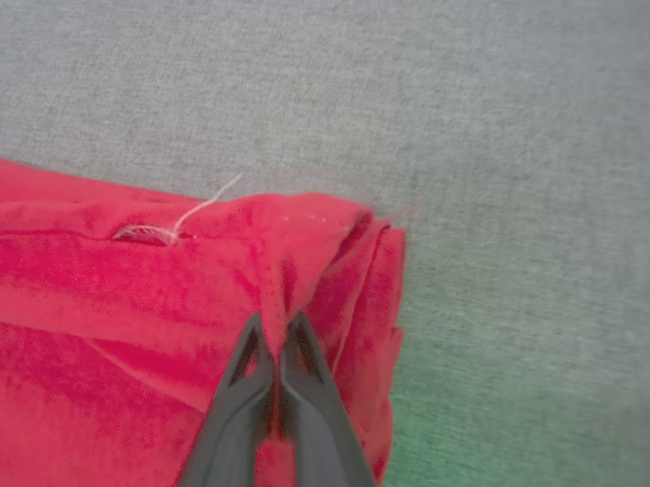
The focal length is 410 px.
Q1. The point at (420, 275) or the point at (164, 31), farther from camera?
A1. The point at (164, 31).

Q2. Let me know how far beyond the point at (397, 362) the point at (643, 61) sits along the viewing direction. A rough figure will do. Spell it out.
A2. Twenty-eight millimetres.

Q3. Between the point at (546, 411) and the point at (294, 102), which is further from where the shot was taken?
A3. The point at (294, 102).

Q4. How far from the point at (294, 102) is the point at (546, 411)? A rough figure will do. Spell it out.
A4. One hundred thirty-eight millimetres.

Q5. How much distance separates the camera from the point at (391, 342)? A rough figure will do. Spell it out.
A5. One hundred thirty-two millimetres.

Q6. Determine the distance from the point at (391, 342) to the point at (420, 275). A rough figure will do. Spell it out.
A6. Twenty-five millimetres.

